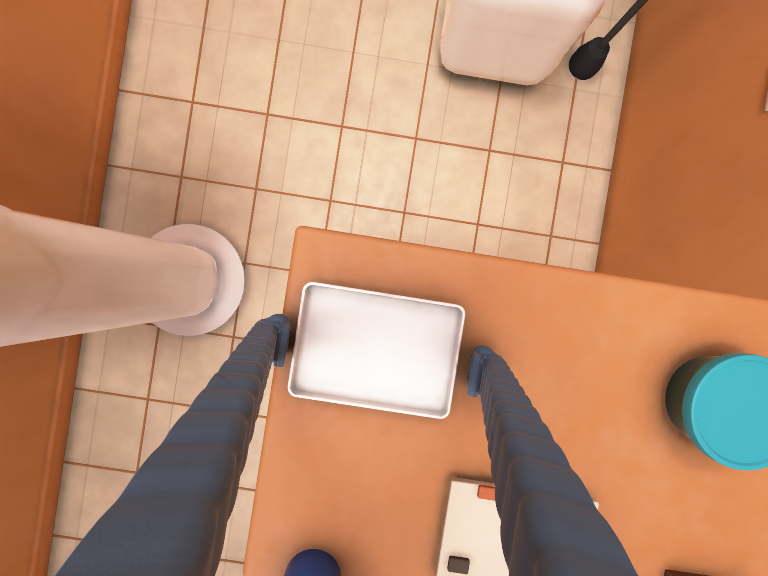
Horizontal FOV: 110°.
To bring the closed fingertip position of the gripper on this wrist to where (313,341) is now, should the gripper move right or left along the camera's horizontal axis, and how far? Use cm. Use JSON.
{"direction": "left", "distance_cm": 7.1}

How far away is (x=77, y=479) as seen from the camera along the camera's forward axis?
3.591 ft

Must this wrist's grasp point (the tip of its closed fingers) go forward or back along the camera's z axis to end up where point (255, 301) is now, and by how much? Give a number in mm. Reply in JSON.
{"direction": "forward", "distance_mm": 799}

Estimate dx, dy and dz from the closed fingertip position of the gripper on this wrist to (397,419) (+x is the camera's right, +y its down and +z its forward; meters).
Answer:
(0.020, 0.076, 0.004)

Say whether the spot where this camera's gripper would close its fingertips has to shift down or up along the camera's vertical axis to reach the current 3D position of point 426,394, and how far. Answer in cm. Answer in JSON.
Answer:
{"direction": "down", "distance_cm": 4.8}

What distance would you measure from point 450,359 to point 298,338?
163mm

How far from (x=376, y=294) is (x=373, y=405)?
0.115 m

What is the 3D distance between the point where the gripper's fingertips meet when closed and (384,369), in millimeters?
21

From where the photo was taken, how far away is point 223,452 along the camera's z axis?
78 mm

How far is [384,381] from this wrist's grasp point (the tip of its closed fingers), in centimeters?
3.4

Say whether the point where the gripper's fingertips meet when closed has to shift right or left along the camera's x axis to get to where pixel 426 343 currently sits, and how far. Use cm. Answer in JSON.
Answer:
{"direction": "right", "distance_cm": 5.2}

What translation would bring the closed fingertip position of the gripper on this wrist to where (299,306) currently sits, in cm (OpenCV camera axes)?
(-8.7, -4.8, 0.2)

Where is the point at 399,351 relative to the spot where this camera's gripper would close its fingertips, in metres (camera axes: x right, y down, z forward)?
(0.022, 0.001, 0.001)

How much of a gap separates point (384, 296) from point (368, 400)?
0.370 feet

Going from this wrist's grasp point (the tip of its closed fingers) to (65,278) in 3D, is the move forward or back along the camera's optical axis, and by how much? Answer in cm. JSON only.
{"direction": "forward", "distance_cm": 24.8}

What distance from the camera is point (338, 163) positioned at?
1.091 m

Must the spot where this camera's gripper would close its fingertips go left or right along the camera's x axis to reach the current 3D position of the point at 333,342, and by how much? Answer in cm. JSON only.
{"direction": "left", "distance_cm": 4.9}

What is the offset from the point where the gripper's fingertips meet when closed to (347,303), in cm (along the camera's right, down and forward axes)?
(-3.4, -5.2, 0.0)

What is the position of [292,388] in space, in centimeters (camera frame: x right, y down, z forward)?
(-9.6, 10.5, 28.5)

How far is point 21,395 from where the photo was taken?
928mm
